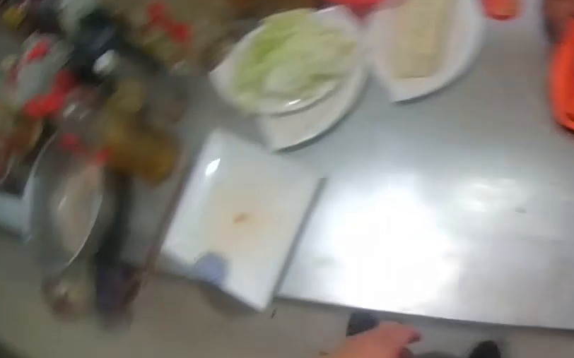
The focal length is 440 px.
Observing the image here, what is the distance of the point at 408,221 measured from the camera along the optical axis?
0.66 m

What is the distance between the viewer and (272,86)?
2.338 ft

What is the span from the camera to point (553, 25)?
58.4 centimetres

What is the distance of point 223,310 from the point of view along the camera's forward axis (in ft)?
4.81

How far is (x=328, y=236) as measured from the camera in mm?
690

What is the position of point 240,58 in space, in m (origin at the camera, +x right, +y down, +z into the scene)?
(-0.091, -0.210, 0.754)

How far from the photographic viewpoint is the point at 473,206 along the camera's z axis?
61.2cm

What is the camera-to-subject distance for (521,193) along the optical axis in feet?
1.90

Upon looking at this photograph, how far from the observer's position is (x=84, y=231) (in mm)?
853

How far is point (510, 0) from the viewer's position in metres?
0.64

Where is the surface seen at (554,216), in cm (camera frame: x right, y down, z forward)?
(39.0, 5.5, 55.1)

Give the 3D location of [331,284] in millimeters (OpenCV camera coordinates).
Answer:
(66, 166, 673)

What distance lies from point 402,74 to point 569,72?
273 mm
